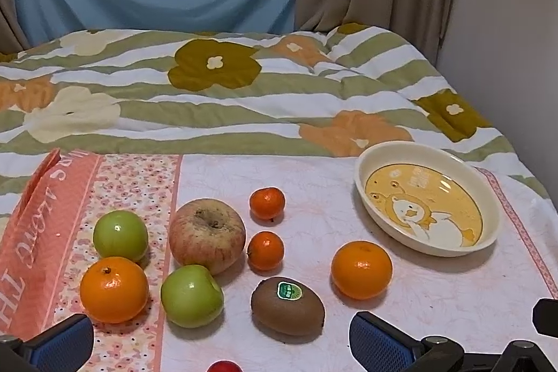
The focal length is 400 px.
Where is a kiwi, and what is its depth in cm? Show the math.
Location: (287, 303)
Endpoints: (250, 298), (324, 318)
Size in pixels = sqrt((324 - 250)^2 + (318 - 298)^2) = 77 px
Actual size ≈ 6.6 cm
Depth = focal length * actual size / size in pixels = 400 * 6.6 / 77 = 34.3 cm
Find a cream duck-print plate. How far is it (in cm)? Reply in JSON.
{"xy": [428, 197], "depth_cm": 46.1}
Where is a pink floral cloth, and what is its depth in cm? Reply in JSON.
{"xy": [451, 305], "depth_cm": 35.5}
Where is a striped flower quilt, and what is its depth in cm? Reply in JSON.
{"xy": [148, 90], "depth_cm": 100.1}
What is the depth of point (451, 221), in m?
0.431
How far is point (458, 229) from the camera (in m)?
0.421
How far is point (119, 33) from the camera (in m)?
1.194
